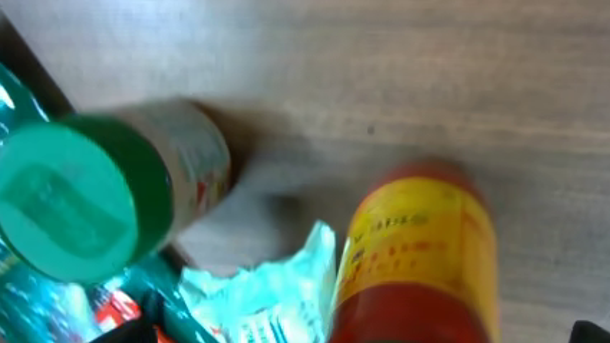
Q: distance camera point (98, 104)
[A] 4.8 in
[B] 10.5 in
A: [B]
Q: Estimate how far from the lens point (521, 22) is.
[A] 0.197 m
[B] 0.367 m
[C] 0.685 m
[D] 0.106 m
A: [A]
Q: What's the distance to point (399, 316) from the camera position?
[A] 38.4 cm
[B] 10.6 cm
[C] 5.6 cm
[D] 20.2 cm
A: [B]
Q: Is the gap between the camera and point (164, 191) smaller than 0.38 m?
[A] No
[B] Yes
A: [B]
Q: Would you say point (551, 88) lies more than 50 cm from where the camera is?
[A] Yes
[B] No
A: [B]
